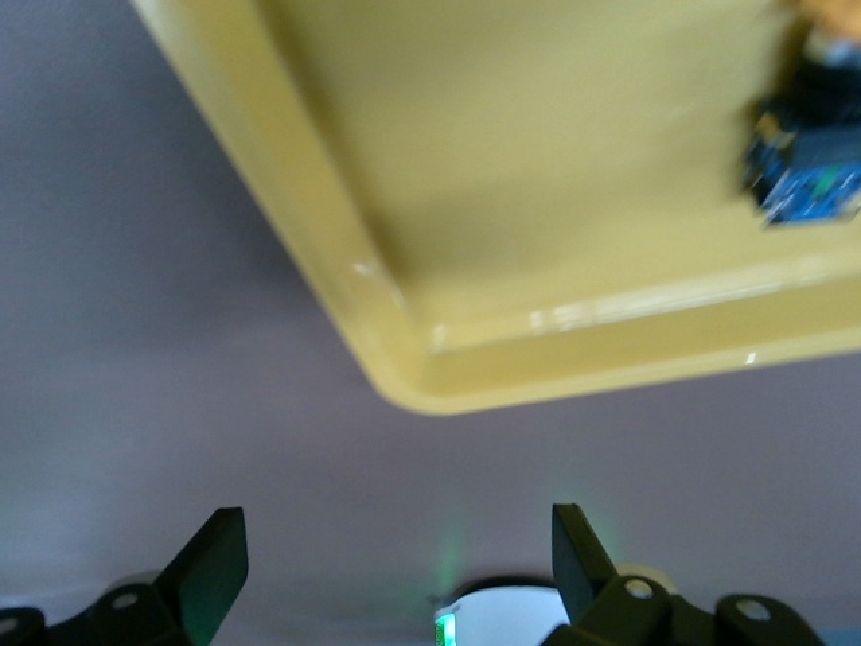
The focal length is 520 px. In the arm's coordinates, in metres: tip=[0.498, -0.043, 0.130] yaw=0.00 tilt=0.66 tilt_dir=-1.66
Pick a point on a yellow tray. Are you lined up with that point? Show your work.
Yellow tray: pixel (498, 182)
Where the gripper would land if lowered vertically: (425, 257)
Error right in the picture ≈ 0.033 m
Error up in the picture ≈ 0.042 m
Picture right, in the arm's axes = (cos(yaw), sin(yaw)) = (cos(0.00), sin(0.00)) = (1.000, 0.000)
Picture up, in the arm's axes = (-sin(yaw), cos(yaw)) = (0.000, 1.000)
Move = error right * picture right + error up * picture up = 0.033 * (1.000, 0.000) + 0.042 * (0.000, 1.000) = (0.033, 0.042) m
New position = tip + move = (0.498, -0.043) + (0.033, 0.042) = (0.531, -0.001) m
Length of the move = sqrt(0.033^2 + 0.042^2) = 0.053 m
Lined up (within 0.02 m)? 0.053 >= 0.02, so no
